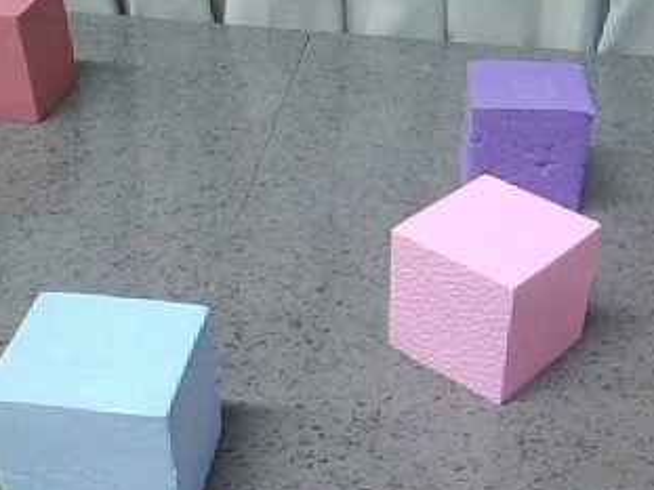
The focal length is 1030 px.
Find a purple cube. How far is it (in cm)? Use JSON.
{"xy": [528, 110], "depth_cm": 49.7}
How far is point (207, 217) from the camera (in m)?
0.52
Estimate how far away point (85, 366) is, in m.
0.34
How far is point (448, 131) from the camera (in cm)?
60.3
